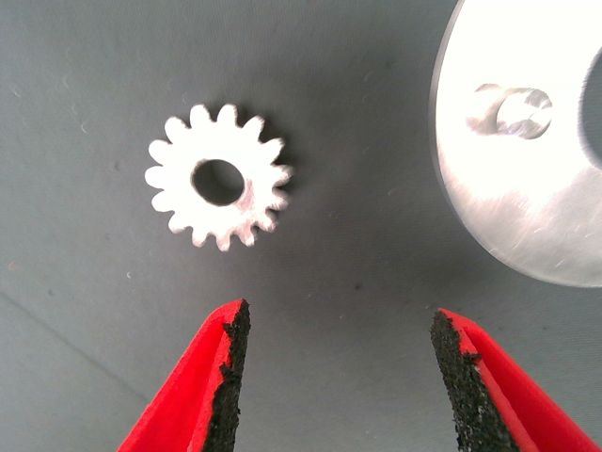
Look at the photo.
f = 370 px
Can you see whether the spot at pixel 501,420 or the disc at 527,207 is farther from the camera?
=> The disc at 527,207.
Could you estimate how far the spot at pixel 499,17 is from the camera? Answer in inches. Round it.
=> 4 in.
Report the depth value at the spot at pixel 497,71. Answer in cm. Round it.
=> 11 cm.
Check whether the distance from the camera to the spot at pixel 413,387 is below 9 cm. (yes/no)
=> No.
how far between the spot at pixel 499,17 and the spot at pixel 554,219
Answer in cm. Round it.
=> 7 cm.
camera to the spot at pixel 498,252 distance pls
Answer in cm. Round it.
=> 13 cm.
